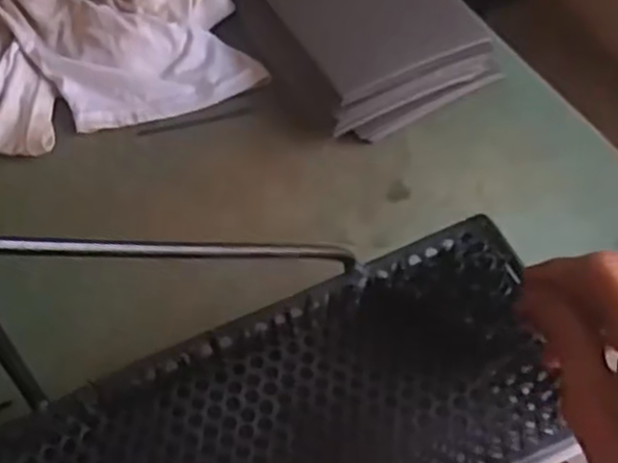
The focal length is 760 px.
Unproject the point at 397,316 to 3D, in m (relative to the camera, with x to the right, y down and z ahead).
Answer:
(0.052, 0.052, 0.469)

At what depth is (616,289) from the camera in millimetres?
338

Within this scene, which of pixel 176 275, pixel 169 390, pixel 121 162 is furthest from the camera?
pixel 121 162

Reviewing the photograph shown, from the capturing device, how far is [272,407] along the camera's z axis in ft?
1.42

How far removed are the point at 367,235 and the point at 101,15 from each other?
0.967 feet

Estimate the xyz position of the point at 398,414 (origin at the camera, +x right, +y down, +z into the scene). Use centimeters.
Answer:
(5.1, 10.7, 44.5)

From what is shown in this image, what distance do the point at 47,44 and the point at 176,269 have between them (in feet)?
0.83

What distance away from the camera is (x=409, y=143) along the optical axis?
0.66m

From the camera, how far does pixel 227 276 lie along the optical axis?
0.58m

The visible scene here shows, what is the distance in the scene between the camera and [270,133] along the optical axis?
638 mm

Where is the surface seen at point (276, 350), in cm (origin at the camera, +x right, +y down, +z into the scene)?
(-2.0, 7.0, 44.7)

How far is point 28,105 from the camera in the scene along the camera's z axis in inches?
24.68

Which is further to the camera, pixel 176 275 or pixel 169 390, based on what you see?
pixel 176 275

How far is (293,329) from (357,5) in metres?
0.46

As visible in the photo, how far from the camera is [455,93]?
2.252 ft

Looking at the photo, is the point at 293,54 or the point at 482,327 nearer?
the point at 482,327

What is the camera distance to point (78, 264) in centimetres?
52.8

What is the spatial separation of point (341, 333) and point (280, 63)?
0.31 m

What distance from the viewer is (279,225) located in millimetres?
595

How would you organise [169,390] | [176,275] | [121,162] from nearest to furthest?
[169,390], [176,275], [121,162]

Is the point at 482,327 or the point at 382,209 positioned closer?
the point at 482,327

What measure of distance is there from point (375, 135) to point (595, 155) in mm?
185

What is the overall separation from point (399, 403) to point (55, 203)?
316mm
